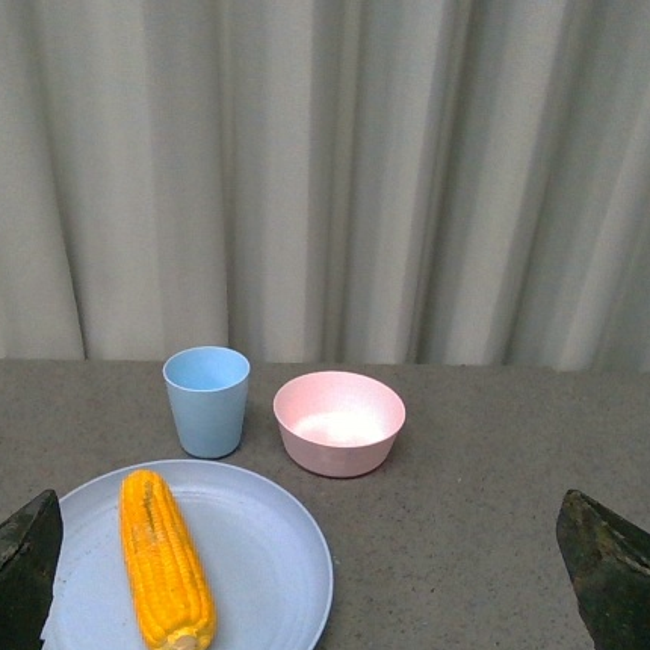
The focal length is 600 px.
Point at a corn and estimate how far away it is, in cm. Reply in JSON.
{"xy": [168, 585], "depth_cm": 37.0}
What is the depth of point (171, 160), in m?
0.592
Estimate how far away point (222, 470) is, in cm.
50.3
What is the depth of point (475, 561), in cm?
45.2
